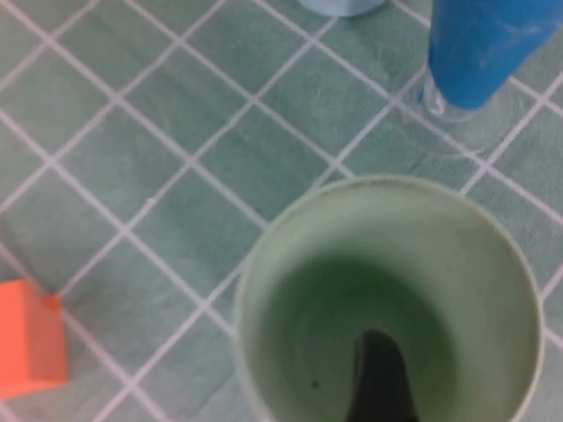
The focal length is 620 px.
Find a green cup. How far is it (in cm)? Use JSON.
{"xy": [304, 288], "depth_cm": 22.5}
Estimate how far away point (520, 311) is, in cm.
17.2
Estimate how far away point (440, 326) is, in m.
0.22
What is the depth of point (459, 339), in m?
0.20
